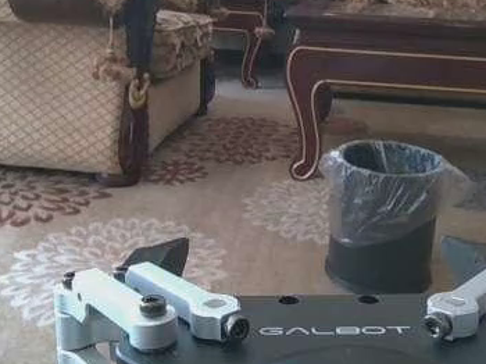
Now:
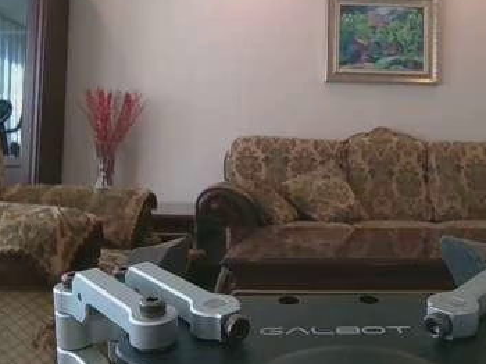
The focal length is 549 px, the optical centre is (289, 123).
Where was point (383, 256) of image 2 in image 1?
[464, 19]
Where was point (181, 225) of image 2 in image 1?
[250, 3]
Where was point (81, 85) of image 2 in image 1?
out of view
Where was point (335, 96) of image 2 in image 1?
out of view
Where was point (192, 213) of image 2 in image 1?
out of view
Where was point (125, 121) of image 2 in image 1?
out of view
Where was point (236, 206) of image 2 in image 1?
out of view
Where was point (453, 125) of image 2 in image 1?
out of view
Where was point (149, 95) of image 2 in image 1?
out of view
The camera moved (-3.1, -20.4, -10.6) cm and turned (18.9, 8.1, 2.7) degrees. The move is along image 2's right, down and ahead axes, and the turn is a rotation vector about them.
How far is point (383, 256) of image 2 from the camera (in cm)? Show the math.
Same point in image 1: (464, 19)
Lens distortion: small
Corrected for the turn = (464, 19) rotated by (-18.9, -8.1, -2.7) degrees = (379, 196)
Shift in y = 196 - 256 = -60 px
Pixels from centre = 196 - 123 = 73 px
Depth = (focal length * move down - pixels from centre * move ahead) / shift = (549 * (-20.4) - 73 * (-10.6)) / (-60) = (-11199.6 - (-773.8)) / (-60) = -10425.8 / (-60) = 173.8 cm
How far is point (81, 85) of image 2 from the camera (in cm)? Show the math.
Same point in image 1: out of view, so can't triangulate
Depth by eye: about 380.6 cm
